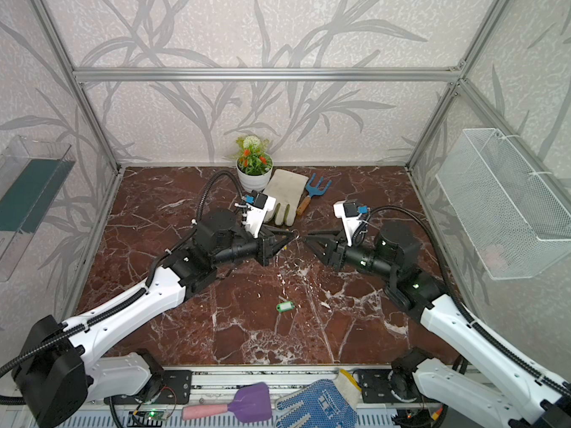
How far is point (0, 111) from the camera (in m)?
0.718
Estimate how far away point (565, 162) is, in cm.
67.8
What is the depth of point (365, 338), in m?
0.826
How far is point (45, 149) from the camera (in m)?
0.882
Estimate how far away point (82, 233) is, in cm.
105.9
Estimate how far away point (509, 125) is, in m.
0.822
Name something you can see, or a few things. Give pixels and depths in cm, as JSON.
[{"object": "green key tag", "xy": [282, 306], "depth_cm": 88.0}, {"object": "purple scoop pink handle", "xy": [252, 402], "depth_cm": 72.6}, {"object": "aluminium frame rail", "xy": [80, 73], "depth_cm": 95.9}, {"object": "blue dotted work glove", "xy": [332, 404], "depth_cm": 72.4}, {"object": "white wire mesh basket", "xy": [507, 233], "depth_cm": 79.5}, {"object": "white pot with plant", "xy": [255, 163], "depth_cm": 102.8}]
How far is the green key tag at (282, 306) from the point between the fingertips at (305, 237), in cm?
27.4
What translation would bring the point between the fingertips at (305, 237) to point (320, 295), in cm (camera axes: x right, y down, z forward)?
7.5, 19.7, 18.4
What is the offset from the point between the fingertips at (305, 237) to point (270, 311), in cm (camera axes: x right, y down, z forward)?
-7.2, 23.3, 15.4
